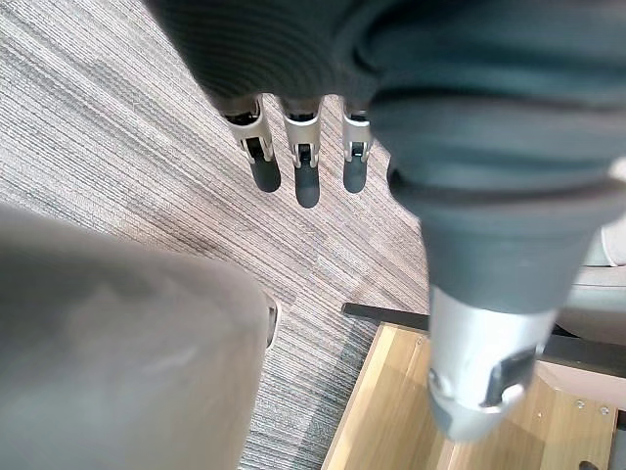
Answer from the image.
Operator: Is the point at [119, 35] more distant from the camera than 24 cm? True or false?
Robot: true
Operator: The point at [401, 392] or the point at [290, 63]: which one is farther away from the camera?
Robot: The point at [401, 392] is the farther one.
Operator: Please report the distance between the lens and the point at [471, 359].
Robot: The camera is 6.1 cm from the point at [471, 359].
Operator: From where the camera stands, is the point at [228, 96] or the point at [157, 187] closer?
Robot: The point at [228, 96].
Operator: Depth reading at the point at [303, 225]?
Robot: I'd say 56.8 cm.
